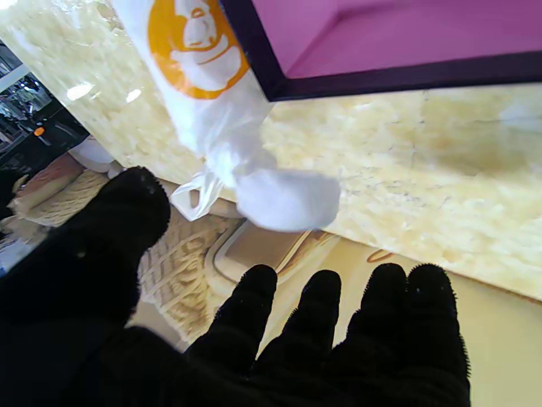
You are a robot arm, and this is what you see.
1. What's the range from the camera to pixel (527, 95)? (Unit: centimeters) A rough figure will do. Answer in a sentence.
It's roughly 16 cm from the lens.
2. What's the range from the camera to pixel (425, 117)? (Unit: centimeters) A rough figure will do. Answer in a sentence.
It's roughly 20 cm from the lens.
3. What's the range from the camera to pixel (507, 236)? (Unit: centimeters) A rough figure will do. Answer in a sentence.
It's roughly 23 cm from the lens.
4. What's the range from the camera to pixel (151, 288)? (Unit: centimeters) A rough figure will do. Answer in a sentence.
It's roughly 43 cm from the lens.
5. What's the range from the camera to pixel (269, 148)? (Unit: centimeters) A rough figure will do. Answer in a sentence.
It's roughly 32 cm from the lens.
